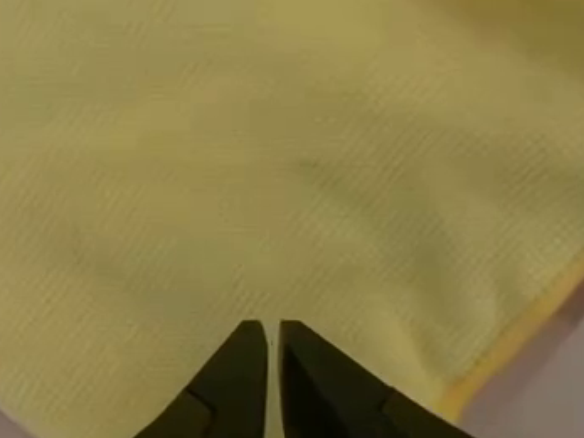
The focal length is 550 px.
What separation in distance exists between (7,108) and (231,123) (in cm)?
5.4

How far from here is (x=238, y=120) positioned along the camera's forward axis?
123 millimetres

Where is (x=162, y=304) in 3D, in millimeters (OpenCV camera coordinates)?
(-32, 21, 128)

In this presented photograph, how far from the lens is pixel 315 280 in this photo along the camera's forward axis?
12.7cm

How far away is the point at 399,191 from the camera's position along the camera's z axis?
0.124m

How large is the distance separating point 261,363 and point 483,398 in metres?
0.071

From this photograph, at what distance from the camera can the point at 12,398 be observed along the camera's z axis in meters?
0.130

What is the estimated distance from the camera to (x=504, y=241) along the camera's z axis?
12.7 cm

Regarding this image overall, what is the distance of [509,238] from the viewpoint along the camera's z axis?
12.7 centimetres

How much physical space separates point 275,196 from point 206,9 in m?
0.044

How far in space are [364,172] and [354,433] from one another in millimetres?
70

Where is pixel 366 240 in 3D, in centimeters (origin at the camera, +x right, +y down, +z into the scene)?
(1.6, 0.5, 12.6)

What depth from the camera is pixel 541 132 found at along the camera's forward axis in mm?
121

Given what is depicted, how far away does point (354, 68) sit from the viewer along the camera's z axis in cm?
12.1

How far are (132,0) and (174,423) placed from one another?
0.097m

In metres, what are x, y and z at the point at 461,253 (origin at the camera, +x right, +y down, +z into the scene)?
(0.038, 0.008, 0.127)

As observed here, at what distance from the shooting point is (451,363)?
0.425 ft

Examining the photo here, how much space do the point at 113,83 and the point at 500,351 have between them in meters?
0.108
